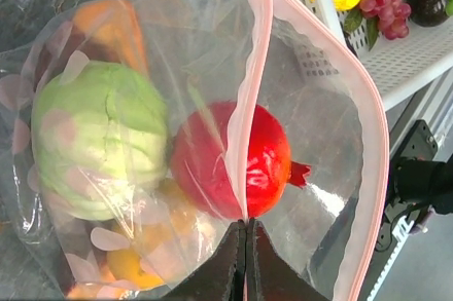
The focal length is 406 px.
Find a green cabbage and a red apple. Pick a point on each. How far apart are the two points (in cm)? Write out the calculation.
Green cabbage: at (101, 136), depth ≈ 22.9 cm
Red apple: at (269, 159), depth ≈ 23.6 cm
Gap across the image ≈ 9.7 cm
Depth gap = 23.6 − 22.9 = 0.7 cm
Straight-line distance = √(gap across the image² + depth gap²) = √(9.7² + 0.7²) = 9.7 cm
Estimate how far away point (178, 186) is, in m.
0.245
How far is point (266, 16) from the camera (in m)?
0.158
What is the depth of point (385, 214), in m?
0.568
